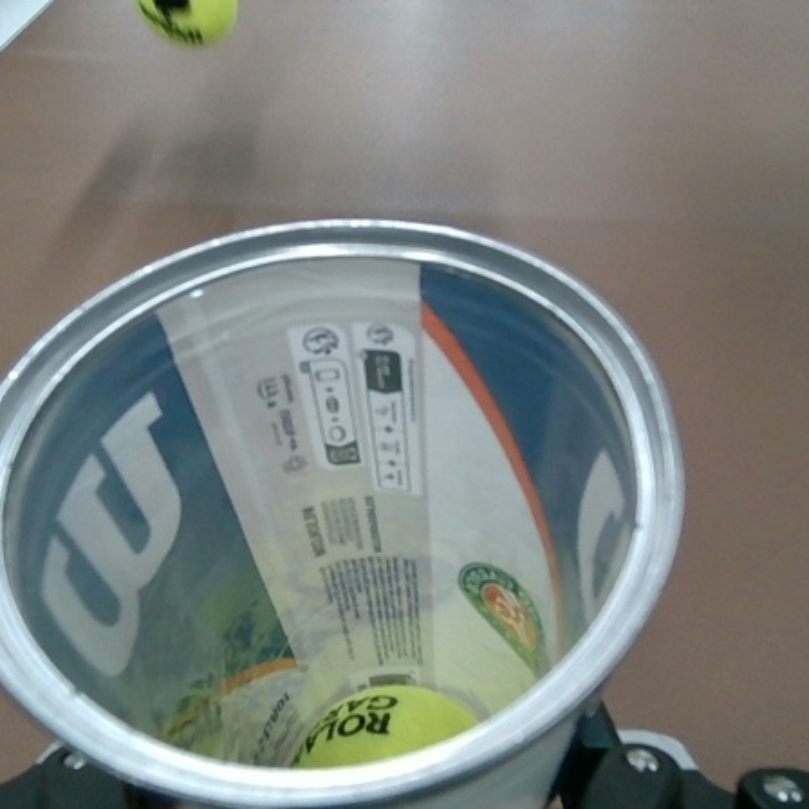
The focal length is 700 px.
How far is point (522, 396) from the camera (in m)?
0.134
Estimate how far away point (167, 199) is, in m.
0.475
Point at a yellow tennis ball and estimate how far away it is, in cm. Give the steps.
Location: (380, 723)
Opposite edges: (304, 742), (457, 704)
Apparent size = √((457 − 304)² + (742 − 704)²) = 158 px
True size ≈ 4.2 cm
Distance = focal length × true size / apparent size = 700 × 4.2 / 158 = 18.6 cm
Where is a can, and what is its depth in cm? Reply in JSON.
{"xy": [329, 459], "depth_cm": 15.5}
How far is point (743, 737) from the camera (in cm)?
25.3
